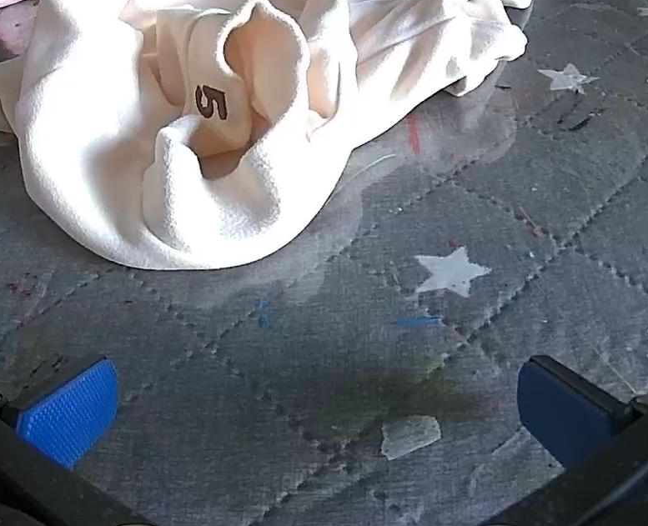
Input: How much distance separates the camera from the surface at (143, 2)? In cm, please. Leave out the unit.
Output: 29.0
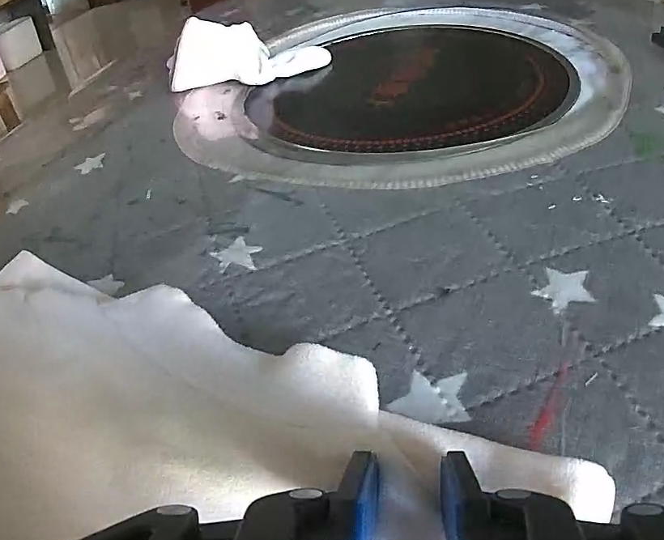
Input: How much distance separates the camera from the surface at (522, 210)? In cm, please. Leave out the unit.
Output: 25.9
